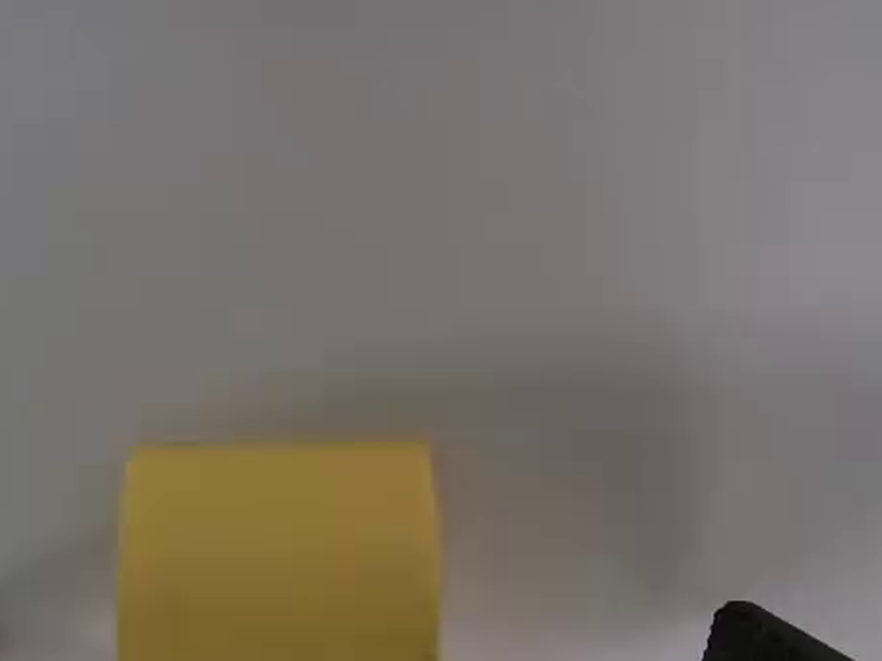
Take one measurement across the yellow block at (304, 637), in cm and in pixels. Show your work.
Physical span ≈ 3.2 cm
Endpoints: (117, 637), (437, 637)
Apparent span = 437 − 117 = 320 px
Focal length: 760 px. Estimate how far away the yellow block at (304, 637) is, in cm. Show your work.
Distance = focal length × physical span ÷ apparent span = 760 × 3.2 ÷ 320 = 7.6 cm
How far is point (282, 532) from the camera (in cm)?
7.9
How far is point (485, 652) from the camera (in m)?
0.105
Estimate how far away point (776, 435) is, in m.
0.085
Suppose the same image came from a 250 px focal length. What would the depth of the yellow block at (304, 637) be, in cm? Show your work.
Distance = focal length × physical span ÷ apparent span = 250 × 3.2 ÷ 320 = 2.5 cm
